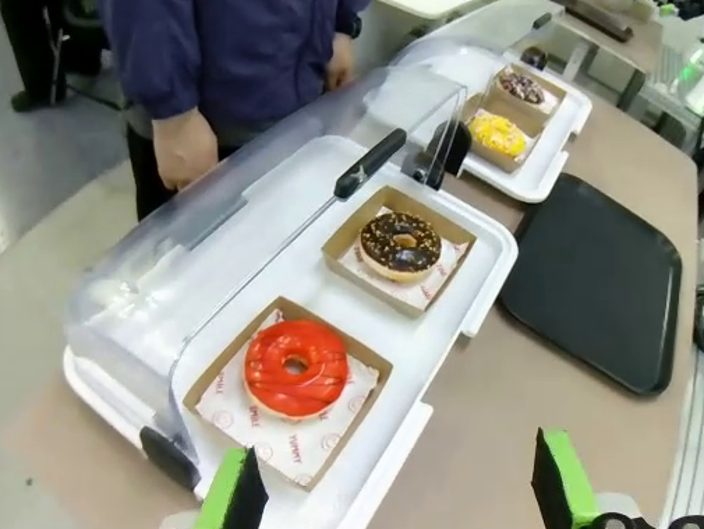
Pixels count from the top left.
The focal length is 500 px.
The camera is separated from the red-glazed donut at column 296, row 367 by 17.7 in.
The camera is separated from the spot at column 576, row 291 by 24.0 in.
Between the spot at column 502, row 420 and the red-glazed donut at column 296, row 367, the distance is 8.4 in.
